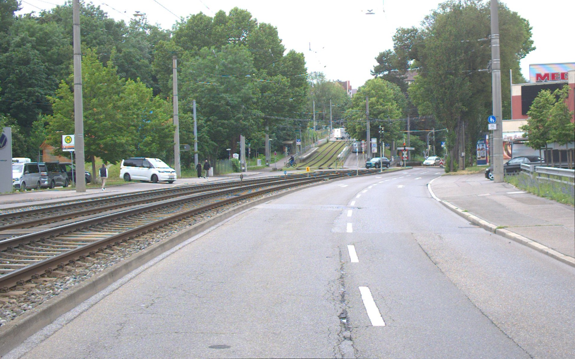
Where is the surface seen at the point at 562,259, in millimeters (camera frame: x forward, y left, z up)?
(15637, -4225, -1272)

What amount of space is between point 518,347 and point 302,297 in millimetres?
3418

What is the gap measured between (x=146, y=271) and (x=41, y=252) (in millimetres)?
4081

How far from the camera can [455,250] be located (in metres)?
17.4

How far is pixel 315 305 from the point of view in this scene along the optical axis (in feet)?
35.9

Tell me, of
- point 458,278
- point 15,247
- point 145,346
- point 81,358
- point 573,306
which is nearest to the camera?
point 81,358

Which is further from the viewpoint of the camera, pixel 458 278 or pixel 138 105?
pixel 138 105

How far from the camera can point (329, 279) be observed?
43.5 ft

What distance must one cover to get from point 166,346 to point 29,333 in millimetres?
1121

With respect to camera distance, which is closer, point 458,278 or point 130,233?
point 458,278

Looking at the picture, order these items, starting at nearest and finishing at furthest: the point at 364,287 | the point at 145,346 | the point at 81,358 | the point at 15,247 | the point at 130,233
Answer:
the point at 81,358 → the point at 145,346 → the point at 364,287 → the point at 15,247 → the point at 130,233

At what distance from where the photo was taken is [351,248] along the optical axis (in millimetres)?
17890

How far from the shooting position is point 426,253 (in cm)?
1700

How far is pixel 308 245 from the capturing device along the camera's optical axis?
1818 cm

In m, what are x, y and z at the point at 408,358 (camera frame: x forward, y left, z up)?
(8.12, -0.97, -1.43)

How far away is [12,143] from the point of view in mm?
55827

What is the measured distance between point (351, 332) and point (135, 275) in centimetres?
457

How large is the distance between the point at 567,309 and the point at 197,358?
452 centimetres

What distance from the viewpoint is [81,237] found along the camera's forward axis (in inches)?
790

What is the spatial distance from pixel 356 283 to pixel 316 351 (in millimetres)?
4758

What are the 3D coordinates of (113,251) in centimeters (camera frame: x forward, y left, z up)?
(1696, 284, -124)

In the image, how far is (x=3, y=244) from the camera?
18.0 meters

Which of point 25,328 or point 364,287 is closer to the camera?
point 25,328
